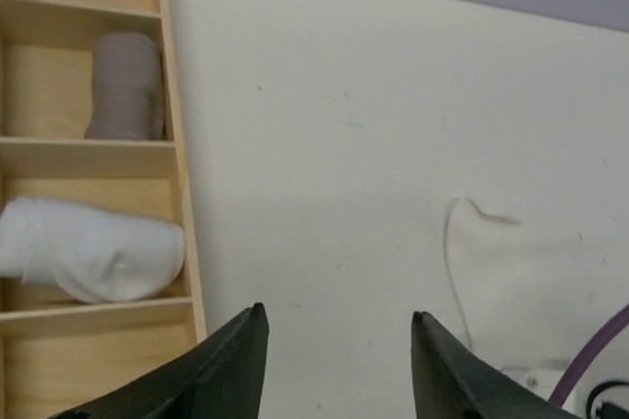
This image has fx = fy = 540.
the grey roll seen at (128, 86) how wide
47 mm

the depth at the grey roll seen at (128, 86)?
364 mm

